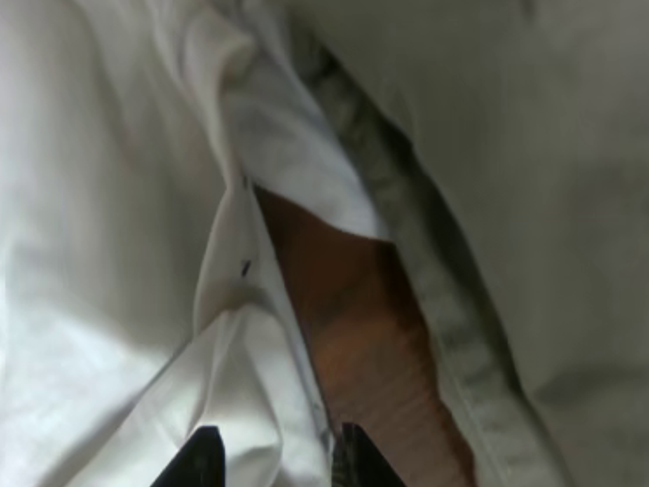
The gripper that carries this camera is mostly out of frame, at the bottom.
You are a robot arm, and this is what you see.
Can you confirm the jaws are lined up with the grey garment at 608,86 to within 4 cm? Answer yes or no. No
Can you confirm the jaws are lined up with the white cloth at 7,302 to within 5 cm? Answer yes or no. No
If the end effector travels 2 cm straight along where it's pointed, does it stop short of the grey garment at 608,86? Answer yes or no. Yes
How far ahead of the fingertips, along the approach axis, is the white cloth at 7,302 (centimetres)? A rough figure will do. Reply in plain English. Counting only the direction the gripper points, the white cloth at 7,302 is ahead of the jaw tips by 7 cm.
